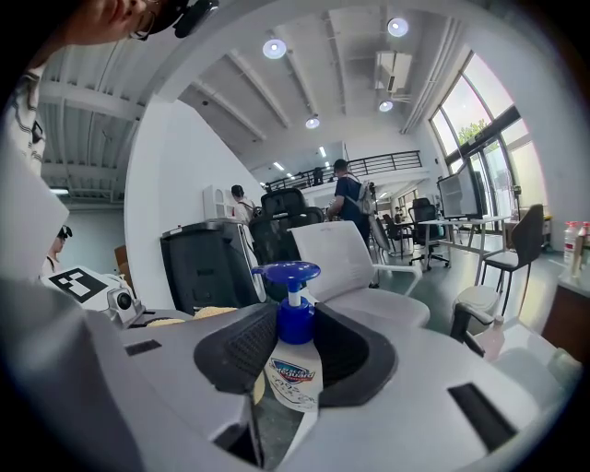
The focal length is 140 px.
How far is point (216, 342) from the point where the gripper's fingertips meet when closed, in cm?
6.3

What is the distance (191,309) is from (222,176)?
2.583m

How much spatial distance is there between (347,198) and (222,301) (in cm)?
148.0

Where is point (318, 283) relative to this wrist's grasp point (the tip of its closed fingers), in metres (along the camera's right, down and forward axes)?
(0.122, 0.190, 0.568)

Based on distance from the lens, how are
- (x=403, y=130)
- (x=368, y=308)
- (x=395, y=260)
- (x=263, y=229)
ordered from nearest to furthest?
1. (x=368, y=308)
2. (x=263, y=229)
3. (x=395, y=260)
4. (x=403, y=130)

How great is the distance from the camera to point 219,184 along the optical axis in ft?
8.147

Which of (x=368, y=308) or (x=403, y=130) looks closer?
(x=368, y=308)

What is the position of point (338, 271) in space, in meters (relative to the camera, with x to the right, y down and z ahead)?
(0.245, 0.207, 0.760)

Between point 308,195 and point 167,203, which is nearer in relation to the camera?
point 167,203

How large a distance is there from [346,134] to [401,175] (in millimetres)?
2847

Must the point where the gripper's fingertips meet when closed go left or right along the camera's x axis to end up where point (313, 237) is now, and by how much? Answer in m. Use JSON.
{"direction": "right", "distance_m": 0.110}

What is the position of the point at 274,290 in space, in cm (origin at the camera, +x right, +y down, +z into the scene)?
(-16.1, 41.9, 100.0)

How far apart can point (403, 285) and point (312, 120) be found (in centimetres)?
549.0

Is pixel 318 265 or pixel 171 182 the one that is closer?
pixel 318 265

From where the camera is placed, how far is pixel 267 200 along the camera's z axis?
2.881 ft

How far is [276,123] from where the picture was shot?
5174mm

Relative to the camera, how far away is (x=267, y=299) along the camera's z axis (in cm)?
134.2

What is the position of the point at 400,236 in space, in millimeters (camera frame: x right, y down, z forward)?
(2132, 26, 2445)

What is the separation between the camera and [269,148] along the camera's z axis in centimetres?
563.9

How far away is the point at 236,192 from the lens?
99.97 inches

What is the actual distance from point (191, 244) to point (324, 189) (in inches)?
215.08

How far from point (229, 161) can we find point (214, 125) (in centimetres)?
352.3

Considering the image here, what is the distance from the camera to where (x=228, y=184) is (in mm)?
2700

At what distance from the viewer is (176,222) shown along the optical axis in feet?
5.278

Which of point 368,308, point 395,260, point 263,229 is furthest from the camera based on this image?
point 395,260

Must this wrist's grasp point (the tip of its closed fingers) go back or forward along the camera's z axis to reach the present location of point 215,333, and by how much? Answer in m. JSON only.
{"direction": "back", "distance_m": 0.051}

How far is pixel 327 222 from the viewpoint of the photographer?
2.803ft
